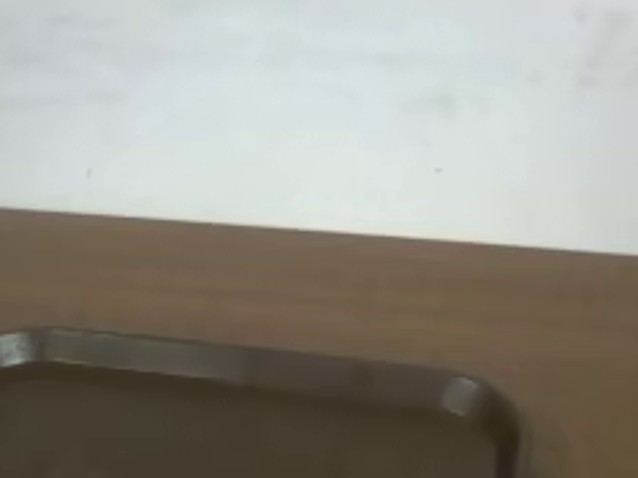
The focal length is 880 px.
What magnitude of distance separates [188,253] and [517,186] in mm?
233

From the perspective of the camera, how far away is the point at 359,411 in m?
0.436

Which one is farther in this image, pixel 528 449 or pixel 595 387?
pixel 595 387

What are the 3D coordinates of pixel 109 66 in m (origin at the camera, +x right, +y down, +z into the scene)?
(-0.152, -0.123, 0.649)

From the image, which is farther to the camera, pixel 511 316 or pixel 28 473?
pixel 511 316

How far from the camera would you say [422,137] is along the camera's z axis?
0.620 meters

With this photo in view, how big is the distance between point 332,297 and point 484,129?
16.0cm

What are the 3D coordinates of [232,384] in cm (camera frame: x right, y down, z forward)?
(-4.6, 7.7, 46.1)

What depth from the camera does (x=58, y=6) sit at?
2.100 feet

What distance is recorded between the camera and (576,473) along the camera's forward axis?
0.391 meters

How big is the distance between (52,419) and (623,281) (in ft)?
1.198

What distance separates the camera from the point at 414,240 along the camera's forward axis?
63.8 cm

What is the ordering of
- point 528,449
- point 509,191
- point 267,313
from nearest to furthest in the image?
point 528,449 < point 267,313 < point 509,191

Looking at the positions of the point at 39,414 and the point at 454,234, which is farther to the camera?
the point at 454,234

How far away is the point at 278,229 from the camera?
661mm

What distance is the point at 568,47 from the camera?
0.579 metres

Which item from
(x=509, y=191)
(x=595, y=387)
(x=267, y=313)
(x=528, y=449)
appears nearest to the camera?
(x=528, y=449)

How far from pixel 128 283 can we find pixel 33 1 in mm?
223

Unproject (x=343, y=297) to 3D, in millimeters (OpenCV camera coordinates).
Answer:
(15, 38, 556)

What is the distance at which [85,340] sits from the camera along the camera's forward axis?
1.595ft

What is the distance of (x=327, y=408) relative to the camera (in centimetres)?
43.9

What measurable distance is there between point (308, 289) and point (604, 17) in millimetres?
250

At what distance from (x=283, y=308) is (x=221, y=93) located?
180mm
